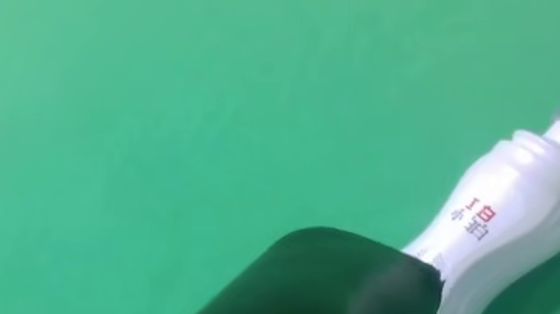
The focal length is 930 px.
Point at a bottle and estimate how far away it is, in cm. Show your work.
Pixel: (519, 204)
Edge pixels: (445, 201), (523, 274)
Apparent span = sqrt((523 - 445)**2 + (274 - 201)**2) = 107 px
Actual span ~ 3.5 cm
Depth = focal length * actual span / apparent span = 930 * 3.5 / 107 = 30.4 cm
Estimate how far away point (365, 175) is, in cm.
39.1
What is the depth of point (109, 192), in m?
0.466
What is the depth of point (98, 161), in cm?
47.9
